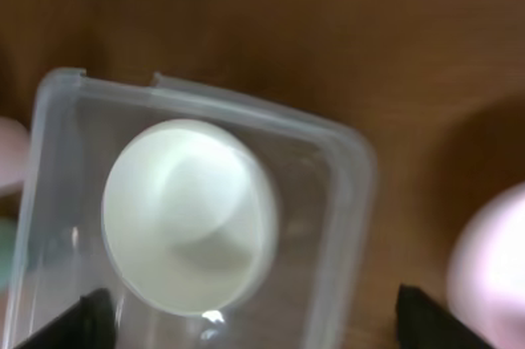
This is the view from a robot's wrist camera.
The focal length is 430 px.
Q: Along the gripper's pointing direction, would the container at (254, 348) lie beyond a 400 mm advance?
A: no
